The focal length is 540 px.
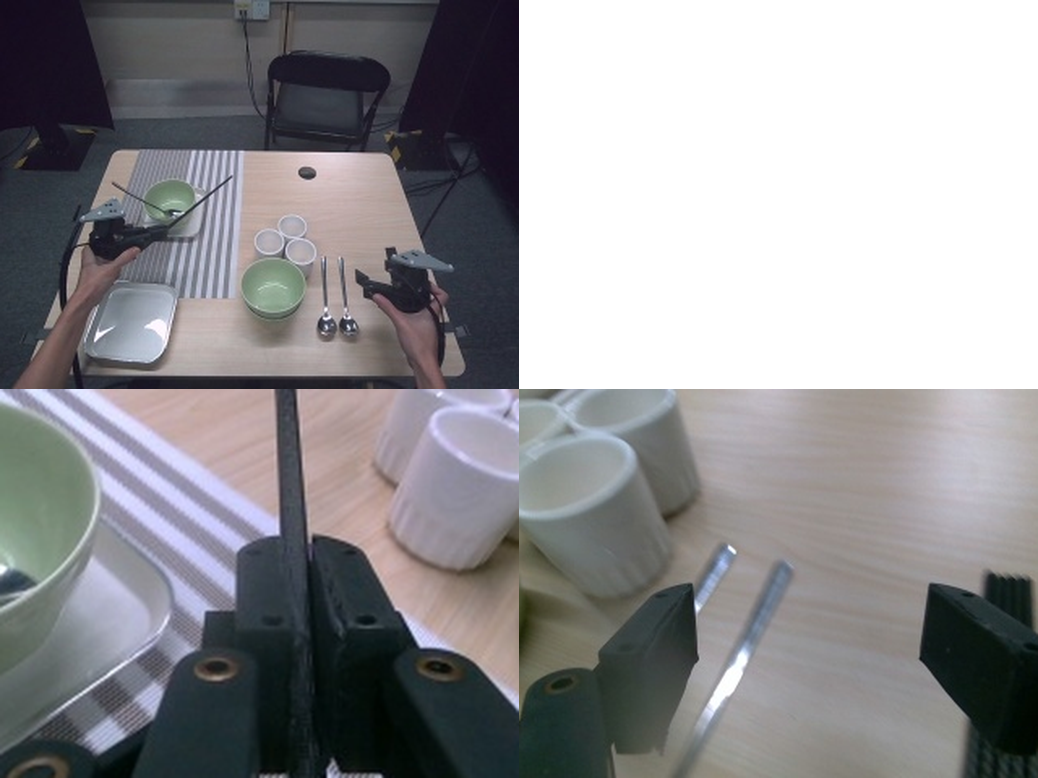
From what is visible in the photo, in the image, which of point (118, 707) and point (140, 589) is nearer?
point (118, 707)

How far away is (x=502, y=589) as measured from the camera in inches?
11.85

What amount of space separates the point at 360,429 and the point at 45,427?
0.248 m

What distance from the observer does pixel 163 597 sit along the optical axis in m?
0.227

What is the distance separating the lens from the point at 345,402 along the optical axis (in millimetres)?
411

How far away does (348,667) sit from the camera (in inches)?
3.07

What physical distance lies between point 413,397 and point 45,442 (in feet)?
0.676

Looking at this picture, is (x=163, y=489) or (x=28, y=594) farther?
(x=163, y=489)

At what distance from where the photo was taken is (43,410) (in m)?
0.323

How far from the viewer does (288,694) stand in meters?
0.079

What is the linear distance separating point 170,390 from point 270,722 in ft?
1.104

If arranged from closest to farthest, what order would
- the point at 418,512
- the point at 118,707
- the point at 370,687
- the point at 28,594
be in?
the point at 370,687, the point at 28,594, the point at 118,707, the point at 418,512

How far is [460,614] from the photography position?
11.02 inches

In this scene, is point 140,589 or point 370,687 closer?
point 370,687

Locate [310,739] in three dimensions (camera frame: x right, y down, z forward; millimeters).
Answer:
(7, 22, 80)

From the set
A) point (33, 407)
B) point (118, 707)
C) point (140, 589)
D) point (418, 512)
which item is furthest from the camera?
point (33, 407)

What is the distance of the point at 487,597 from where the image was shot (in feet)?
0.965

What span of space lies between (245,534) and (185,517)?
33mm

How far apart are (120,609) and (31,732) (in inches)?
2.49

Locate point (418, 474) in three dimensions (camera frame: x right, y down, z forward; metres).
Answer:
(0.082, -0.056, 0.278)

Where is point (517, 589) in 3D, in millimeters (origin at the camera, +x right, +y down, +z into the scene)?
(143, 3, 304)

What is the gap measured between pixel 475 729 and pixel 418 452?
0.789 feet

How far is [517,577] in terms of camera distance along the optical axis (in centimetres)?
31.1
